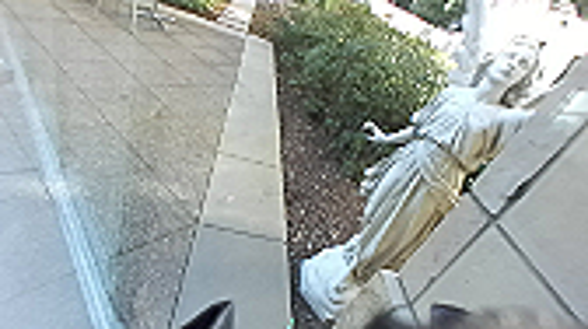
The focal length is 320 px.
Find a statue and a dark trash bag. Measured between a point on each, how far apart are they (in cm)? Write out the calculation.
Statue: at (463, 127), depth ≈ 91.9 cm
Dark trash bag: at (218, 309), depth ≈ 13.3 cm
Gap in the image plane ≈ 55.4 cm
Depth gap = 91.9 − 13.3 = 78.6 cm
Straight-line distance = √(gap in the image plane² + depth gap²) = √(55.4² + 78.6²) = 96.2 cm
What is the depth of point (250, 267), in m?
1.35
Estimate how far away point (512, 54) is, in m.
0.88
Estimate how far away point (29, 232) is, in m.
1.04
